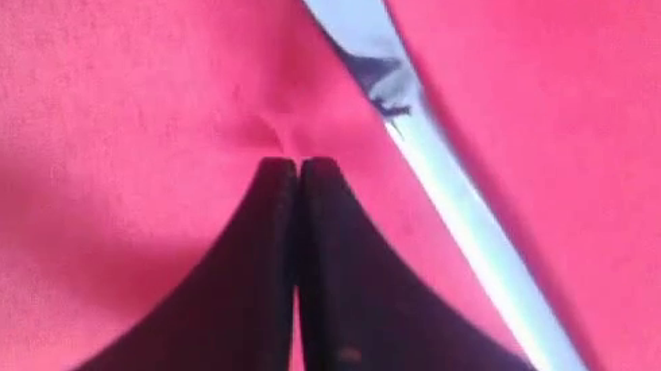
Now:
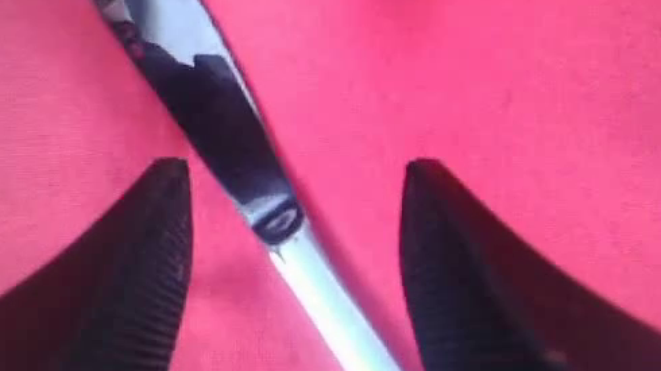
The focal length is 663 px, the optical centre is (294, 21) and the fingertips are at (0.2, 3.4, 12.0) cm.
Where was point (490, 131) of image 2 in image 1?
[622, 6]
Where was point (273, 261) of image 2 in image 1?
[388, 132]
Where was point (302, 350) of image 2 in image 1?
[416, 220]
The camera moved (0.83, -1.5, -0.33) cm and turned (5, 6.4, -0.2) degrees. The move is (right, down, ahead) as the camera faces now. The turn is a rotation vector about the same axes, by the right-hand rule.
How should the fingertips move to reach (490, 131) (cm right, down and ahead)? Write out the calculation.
Match in image 1: (622, 6)
Lens distortion: small
Corrected for the turn = (622, 6) rotated by (-5, -6.4, 0.2) degrees = (535, 64)
Disparity in y = 64 − 131 = -67 px
Pixels from centre = 64 − 21 = 43 px
Depth = (focal length × move down − pixels from centre × move ahead) / disparity = (663 × (-1.5) − 43 × (-0.33)) / (-67) = (-994.5 − (-14.19)) / (-67) = -980.31 / (-67) = 14.6 cm
Right of the camera = (x − centre x) × depth / focal length = (490 − 294) × 14.6 / 663 = 4.3 cm
Down from the camera = (y − centre y) × depth / focal length = (131 − 21) × 14.6 / 663 = 2.4 cm
Offset = (right, down, depth) − fingertips = (4.3, 2.4, 14.6) − (0.2, 3.4, 12.0) = (4.1, -1.0, 2.6) cm
Between the fingers? no
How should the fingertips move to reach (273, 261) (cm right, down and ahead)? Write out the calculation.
Match in image 1: (388, 132)
Lens distortion: small
Corrected for the turn = (388, 132) rotated by (-5, -6.4, 0.2) degrees = (314, 191)
Disparity in y = 191 − 261 = -70 px
Pixels from centre = 191 − 21 = 170 px
Depth = (focal length × move down − pixels from centre × move ahead) / disparity = (663 × (-1.5) − 170 × (-0.33)) / (-70) = (-994.5 − (-56.1)) / (-70) = -938.4 / (-70) = 13.4 cm
Right of the camera = (x − centre x) × depth / focal length = (273 − 294) × 13.4 / 663 = -0.4 cm
Down from the camera = (y − centre y) × depth / focal length = (261 − 21) × 13.4 / 663 = 4.9 cm
Offset = (right, down, depth) − fingertips = (-0.4, 4.9, 13.4) − (0.2, 3.4, 12.0) = (-0.6, 1.5, 1.4) cm
Between the fingers? no
